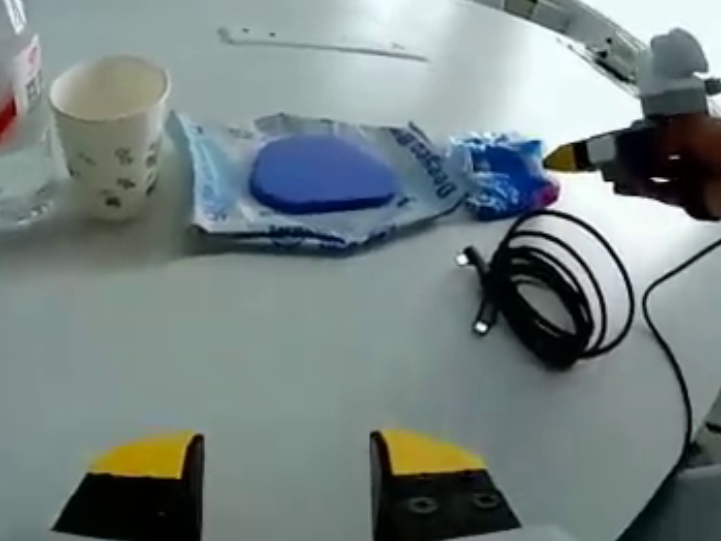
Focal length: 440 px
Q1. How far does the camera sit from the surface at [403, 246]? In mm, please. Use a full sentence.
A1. Seen from the camera, the surface at [403, 246] lies at a depth of 293 millimeters.

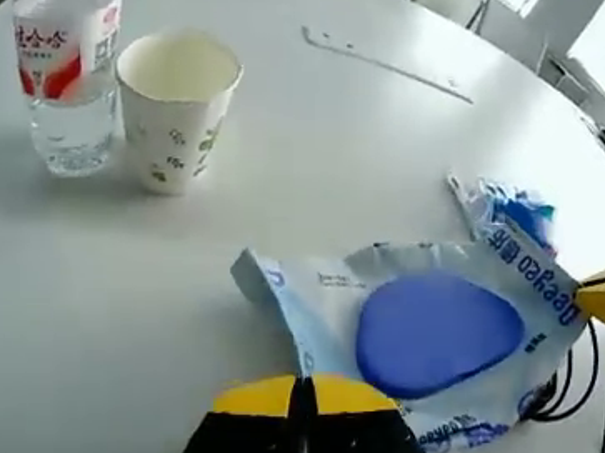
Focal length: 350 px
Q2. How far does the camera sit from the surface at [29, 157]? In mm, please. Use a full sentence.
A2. Seen from the camera, the surface at [29, 157] lies at a depth of 183 millimeters.

